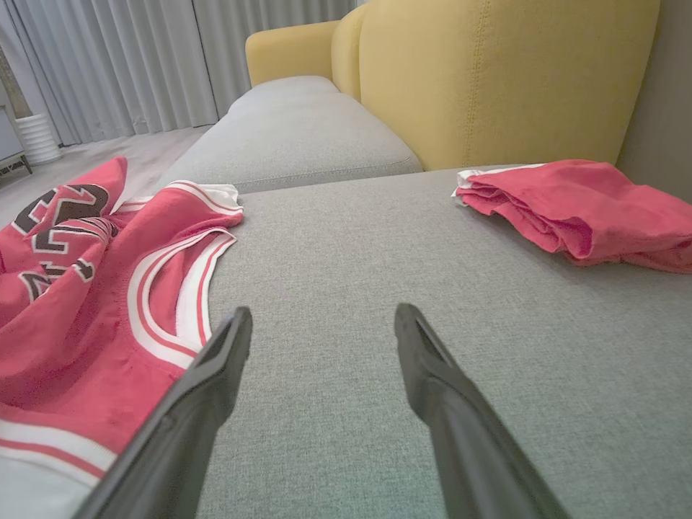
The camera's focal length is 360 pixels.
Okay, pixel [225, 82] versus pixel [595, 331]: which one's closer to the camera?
Pixel [595, 331].
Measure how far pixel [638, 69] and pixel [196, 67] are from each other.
374.6 centimeters.
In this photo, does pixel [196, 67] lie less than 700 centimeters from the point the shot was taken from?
Yes.
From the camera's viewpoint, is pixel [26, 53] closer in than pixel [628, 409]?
No.
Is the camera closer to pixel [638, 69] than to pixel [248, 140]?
Yes.
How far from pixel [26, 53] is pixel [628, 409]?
465.4 centimeters.
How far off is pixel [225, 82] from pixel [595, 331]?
400.2 centimeters.
